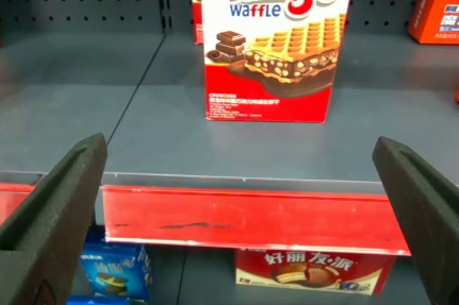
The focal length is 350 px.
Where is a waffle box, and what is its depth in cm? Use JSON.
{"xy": [275, 6], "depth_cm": 23.3}
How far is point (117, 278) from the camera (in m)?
0.557
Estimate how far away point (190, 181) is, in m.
0.234
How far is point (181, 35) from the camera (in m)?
0.443
